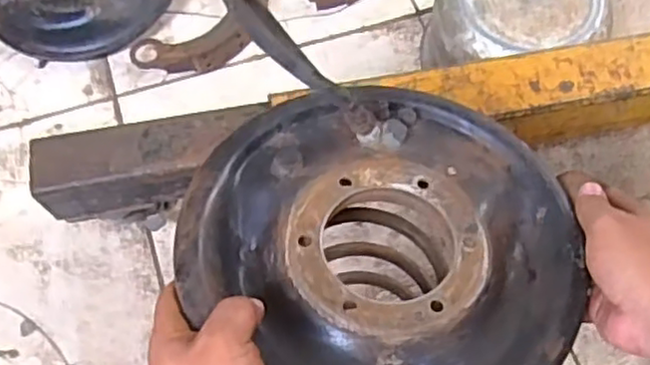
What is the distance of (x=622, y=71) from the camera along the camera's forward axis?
2.187ft

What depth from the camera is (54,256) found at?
31.94 inches

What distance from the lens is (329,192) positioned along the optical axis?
48.4 centimetres

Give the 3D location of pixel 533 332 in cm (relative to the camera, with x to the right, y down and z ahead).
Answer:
(13.8, 9.8, 42.6)

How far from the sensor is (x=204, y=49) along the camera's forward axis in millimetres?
881

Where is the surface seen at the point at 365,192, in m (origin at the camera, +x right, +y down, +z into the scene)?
(0.031, 0.008, 0.489)

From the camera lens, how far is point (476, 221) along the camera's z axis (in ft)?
1.554

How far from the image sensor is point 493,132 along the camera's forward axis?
0.515 metres

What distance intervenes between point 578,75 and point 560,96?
0.029 meters

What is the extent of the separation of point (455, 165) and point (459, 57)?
30.0 centimetres

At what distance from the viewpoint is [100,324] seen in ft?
2.568

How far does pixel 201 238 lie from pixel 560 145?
52.9 centimetres

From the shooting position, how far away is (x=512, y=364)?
410 millimetres

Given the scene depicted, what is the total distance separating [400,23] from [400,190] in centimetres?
47.5

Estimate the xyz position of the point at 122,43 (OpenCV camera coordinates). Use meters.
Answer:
(-0.248, -0.172, 0.921)

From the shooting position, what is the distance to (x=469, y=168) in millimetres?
502

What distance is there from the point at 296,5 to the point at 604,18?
40.5 cm
